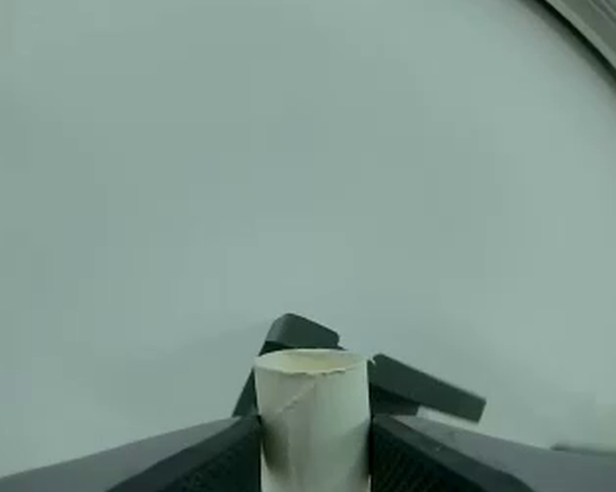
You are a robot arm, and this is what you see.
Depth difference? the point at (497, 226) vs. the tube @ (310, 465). About 24.5 centimeters.
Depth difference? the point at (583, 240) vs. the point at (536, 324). About 6.9 centimeters.
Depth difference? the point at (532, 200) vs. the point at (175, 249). About 10.6 centimeters.
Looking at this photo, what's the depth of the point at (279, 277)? About 27.1 centimeters.
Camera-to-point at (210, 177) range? About 29.0 centimeters.
